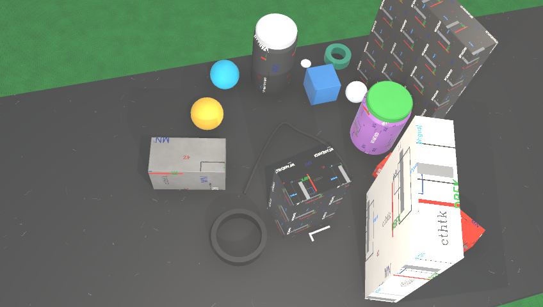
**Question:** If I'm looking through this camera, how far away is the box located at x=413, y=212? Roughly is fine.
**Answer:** It's roughly 24 inches from the lens.

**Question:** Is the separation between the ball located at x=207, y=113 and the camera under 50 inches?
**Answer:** Yes.

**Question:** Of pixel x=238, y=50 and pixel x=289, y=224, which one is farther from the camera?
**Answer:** The farther one is pixel x=238, y=50.

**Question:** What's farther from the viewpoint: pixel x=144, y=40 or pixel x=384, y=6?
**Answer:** Looks like pixel x=144, y=40.

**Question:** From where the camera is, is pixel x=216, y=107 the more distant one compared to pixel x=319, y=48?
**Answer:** No.

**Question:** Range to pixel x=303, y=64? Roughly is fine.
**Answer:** I'd estimate 40 inches.

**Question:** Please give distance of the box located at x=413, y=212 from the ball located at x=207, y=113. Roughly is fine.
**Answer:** Estimated: 17 inches.

